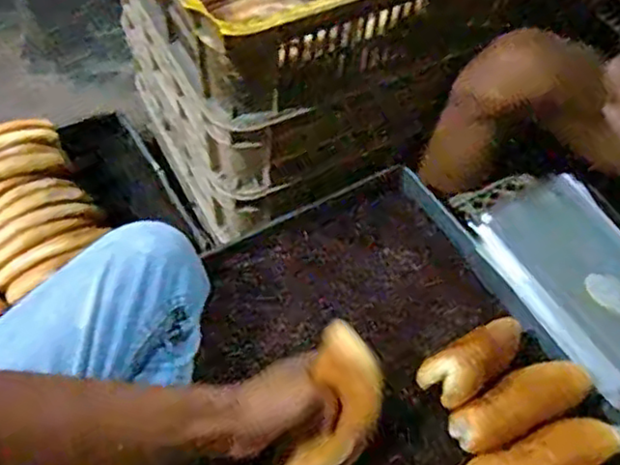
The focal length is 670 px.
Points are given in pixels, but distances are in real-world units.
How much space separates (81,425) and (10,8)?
1122 millimetres

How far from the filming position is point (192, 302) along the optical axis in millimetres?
606

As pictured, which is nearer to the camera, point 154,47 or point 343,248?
point 343,248

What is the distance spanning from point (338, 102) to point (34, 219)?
0.474 metres

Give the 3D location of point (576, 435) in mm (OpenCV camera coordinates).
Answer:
(243, 183, 629)

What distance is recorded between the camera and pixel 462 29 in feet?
2.570

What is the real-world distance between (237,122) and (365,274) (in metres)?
0.223

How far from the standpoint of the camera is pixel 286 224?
0.788 meters

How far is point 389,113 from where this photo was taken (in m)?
0.837

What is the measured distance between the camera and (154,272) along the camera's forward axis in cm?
58.4

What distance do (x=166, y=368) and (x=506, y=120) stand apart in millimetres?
501

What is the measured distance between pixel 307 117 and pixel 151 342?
31.6 cm

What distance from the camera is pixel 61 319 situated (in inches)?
21.75

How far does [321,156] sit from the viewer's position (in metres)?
0.830

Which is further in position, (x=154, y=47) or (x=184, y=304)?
(x=154, y=47)

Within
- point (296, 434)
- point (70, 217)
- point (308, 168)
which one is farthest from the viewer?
point (70, 217)

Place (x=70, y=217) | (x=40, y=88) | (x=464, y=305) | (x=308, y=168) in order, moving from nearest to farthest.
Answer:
(x=464, y=305), (x=308, y=168), (x=70, y=217), (x=40, y=88)

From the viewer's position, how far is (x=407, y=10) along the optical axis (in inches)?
27.67

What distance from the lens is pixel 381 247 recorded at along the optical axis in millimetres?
777

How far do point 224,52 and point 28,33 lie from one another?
0.852m

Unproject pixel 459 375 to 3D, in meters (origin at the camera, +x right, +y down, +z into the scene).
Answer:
(0.134, 0.126, 0.612)

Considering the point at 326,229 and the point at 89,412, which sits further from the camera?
the point at 326,229

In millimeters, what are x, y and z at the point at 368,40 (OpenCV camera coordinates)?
(65, -214, 722)
